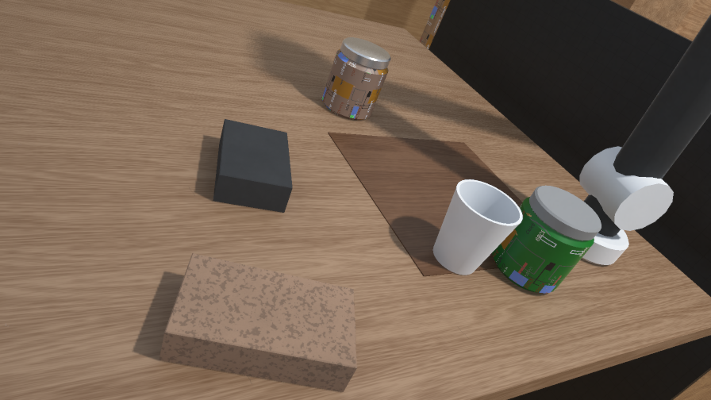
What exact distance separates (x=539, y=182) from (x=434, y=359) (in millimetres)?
465

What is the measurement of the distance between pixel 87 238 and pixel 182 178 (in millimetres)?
119

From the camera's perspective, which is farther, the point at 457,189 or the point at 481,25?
the point at 481,25

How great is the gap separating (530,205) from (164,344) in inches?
14.90

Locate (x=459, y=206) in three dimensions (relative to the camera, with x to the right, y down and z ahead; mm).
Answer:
(102, 7, 486)

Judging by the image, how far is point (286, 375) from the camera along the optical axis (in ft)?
1.14

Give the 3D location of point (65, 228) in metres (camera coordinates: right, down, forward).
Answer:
(-0.233, 0.023, 0.395)

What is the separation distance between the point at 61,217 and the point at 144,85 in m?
0.26

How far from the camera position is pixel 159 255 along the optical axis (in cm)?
40.6

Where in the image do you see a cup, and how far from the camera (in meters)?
(473, 229), 0.481 meters

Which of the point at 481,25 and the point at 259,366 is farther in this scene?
the point at 481,25

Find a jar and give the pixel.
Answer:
(547,240)

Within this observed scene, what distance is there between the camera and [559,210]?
0.50 m

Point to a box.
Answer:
(253,167)

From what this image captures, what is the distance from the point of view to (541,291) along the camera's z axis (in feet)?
1.75

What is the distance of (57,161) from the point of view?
1.485ft

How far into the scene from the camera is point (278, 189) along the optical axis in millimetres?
486

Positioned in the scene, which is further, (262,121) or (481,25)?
(481,25)

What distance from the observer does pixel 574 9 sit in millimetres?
977

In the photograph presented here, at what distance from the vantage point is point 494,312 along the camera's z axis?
0.49 m
